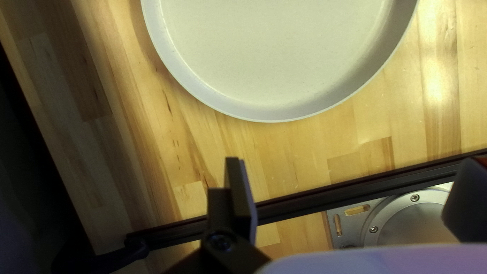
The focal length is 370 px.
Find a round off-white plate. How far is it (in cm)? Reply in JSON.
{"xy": [273, 44], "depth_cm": 36.1}
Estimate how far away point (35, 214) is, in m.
0.519
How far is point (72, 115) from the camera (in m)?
0.397
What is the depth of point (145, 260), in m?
0.461
